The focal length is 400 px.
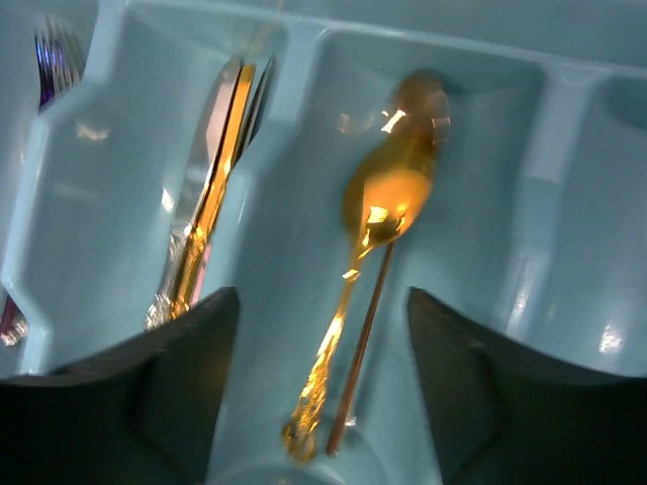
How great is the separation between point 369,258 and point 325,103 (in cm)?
8.7

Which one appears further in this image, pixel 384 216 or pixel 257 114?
pixel 257 114

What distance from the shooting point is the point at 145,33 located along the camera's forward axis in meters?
0.23

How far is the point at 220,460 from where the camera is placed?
0.699 ft

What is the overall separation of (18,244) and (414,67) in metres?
0.22

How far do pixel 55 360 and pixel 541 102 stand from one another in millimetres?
298

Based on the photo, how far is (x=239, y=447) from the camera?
224 millimetres

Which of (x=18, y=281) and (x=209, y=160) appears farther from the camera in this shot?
(x=209, y=160)

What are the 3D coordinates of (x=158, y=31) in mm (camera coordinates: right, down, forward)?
(-95, -123, 232)

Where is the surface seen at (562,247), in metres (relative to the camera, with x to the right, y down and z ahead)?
(0.122, 0.003, 0.198)

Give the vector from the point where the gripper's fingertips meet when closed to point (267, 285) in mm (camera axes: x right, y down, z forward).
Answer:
(-26, 2, 52)

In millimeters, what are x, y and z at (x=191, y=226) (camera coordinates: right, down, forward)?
(-82, -9, 256)

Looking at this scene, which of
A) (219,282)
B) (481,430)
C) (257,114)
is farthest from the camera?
(257,114)

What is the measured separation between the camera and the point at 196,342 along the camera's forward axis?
0.337 ft

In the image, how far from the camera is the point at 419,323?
0.417 feet

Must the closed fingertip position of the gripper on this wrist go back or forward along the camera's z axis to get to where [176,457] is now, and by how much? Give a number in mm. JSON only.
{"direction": "back", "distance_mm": 60}

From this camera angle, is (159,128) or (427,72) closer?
(427,72)

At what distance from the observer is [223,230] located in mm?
175

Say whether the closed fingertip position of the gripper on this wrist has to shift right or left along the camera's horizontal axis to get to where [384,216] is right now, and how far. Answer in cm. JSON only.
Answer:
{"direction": "right", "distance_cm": 3.2}

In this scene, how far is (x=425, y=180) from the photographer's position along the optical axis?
7.86 inches

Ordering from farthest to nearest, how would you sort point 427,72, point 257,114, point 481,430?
point 257,114, point 427,72, point 481,430

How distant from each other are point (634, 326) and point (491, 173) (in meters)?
0.10

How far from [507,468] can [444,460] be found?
0.04 m

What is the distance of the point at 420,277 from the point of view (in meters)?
0.22

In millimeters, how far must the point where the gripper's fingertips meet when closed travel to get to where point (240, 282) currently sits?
47

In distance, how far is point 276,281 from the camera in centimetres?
20.8

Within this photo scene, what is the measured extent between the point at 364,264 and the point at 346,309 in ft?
0.09
